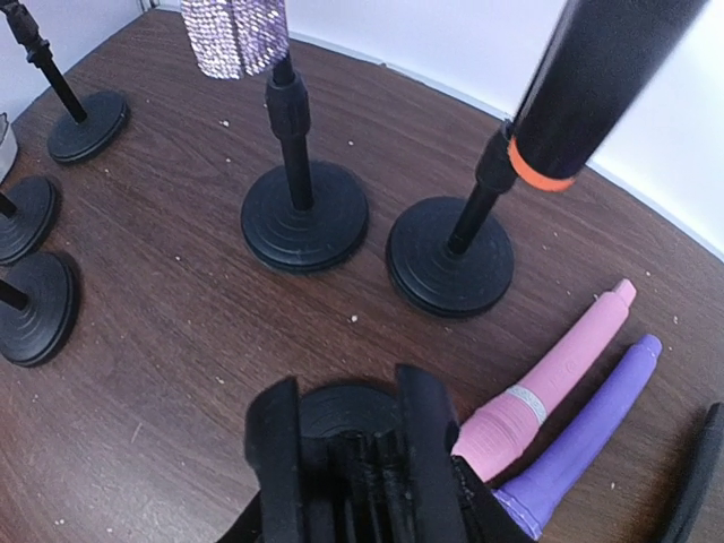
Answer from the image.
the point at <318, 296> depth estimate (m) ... 0.30
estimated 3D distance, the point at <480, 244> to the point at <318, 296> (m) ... 0.14
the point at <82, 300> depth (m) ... 0.28
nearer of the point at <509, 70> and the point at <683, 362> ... point at <683, 362>
